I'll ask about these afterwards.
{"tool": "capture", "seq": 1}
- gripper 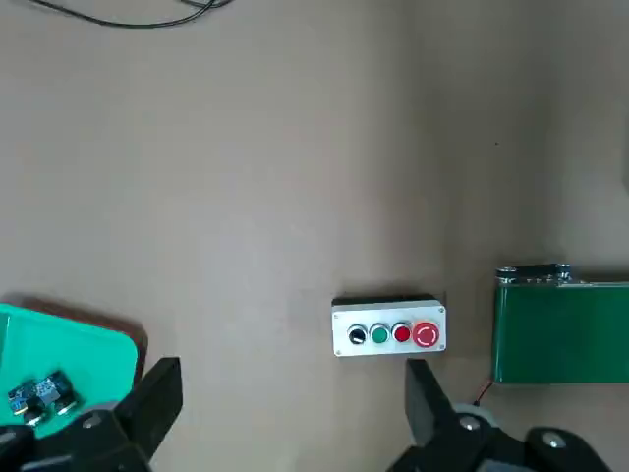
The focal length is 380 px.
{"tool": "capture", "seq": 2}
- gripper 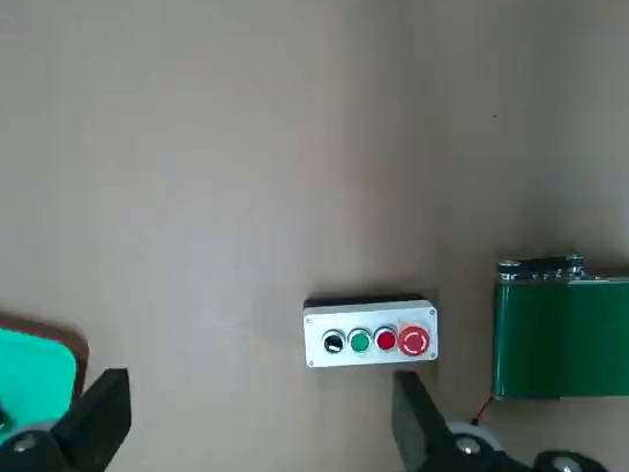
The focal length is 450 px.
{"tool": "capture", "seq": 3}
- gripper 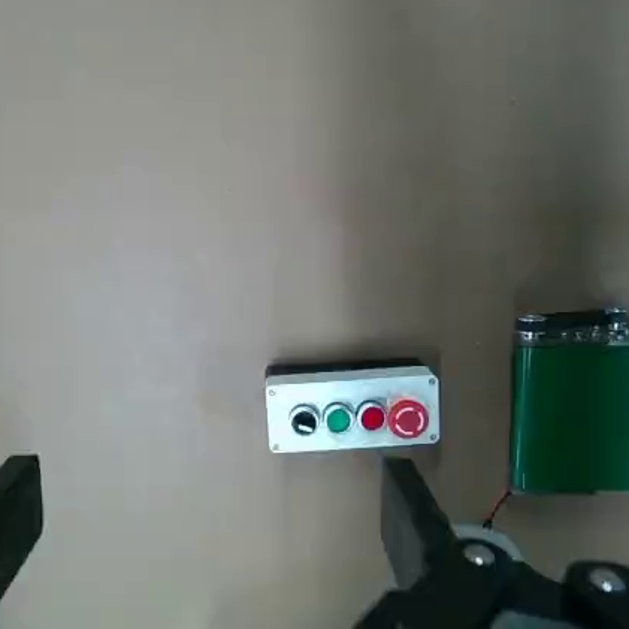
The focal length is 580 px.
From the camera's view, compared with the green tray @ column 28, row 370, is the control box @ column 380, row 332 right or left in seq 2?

right

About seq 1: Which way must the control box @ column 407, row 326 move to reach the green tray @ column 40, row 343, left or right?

left

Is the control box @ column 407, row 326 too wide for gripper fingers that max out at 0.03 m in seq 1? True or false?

true

